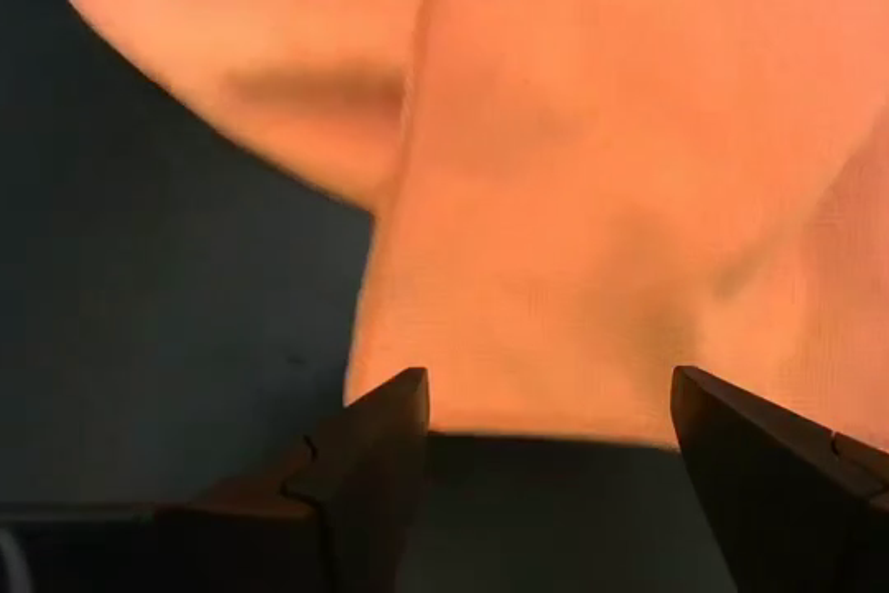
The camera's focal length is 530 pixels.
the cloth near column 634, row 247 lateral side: right
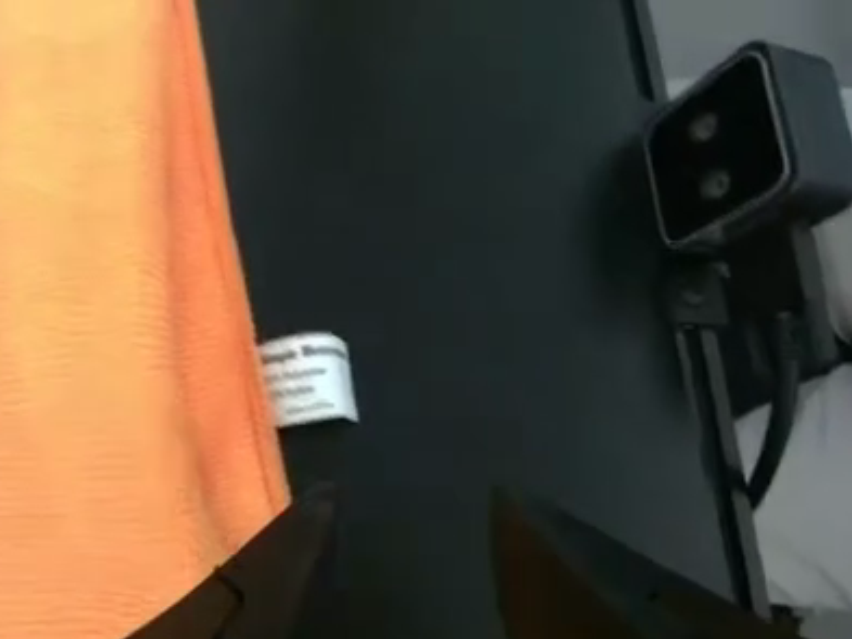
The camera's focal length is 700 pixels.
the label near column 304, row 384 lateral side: left
